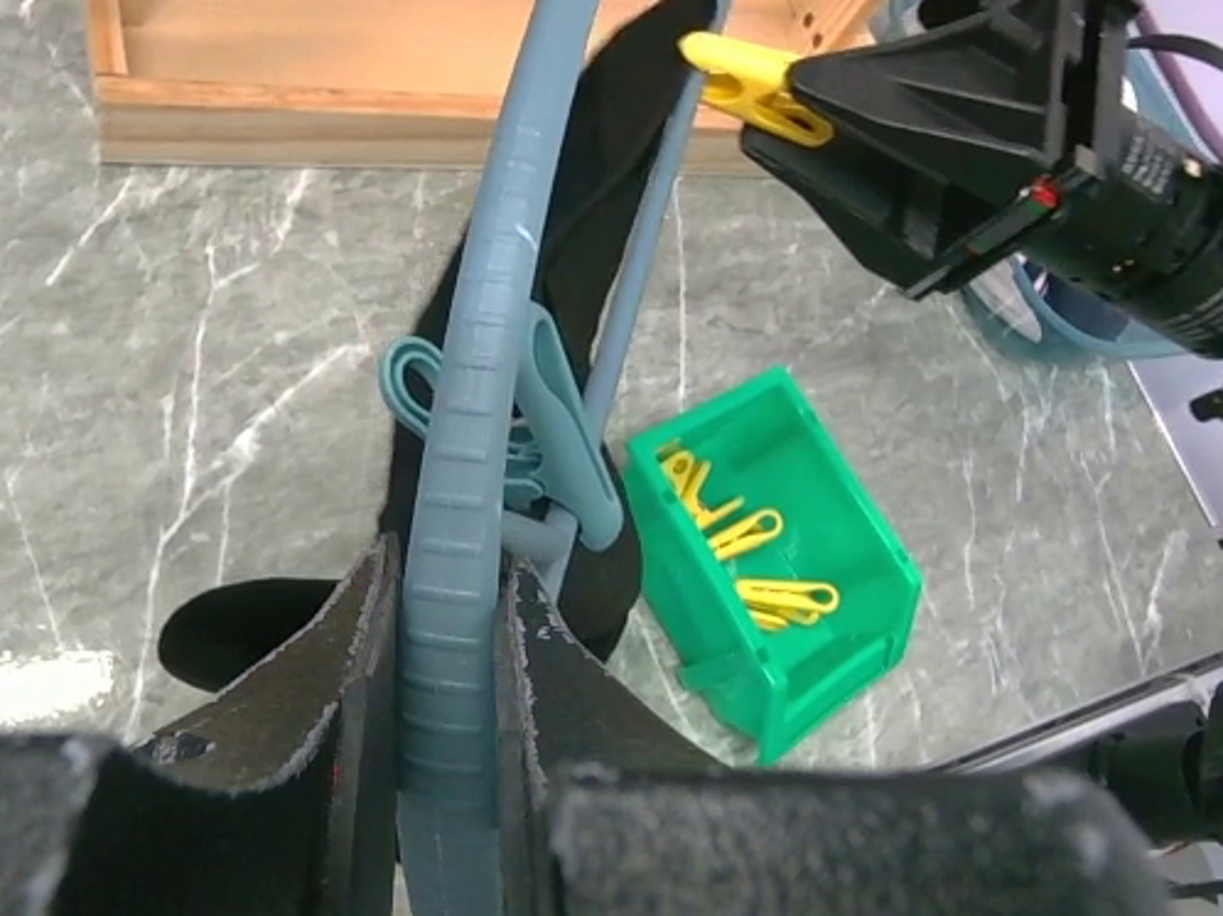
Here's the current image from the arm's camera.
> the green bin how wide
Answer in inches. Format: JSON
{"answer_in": 5.2}
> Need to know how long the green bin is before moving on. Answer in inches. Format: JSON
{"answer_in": 7.2}
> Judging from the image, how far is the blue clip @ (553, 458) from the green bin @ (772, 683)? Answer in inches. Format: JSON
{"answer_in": 13.0}
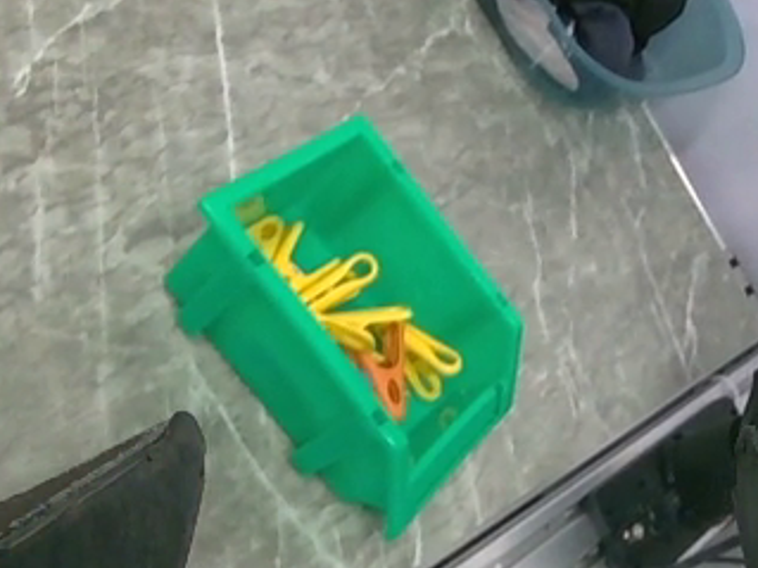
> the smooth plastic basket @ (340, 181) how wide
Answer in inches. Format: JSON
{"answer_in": 5.1}
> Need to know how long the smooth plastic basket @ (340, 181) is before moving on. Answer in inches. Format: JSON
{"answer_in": 7.4}
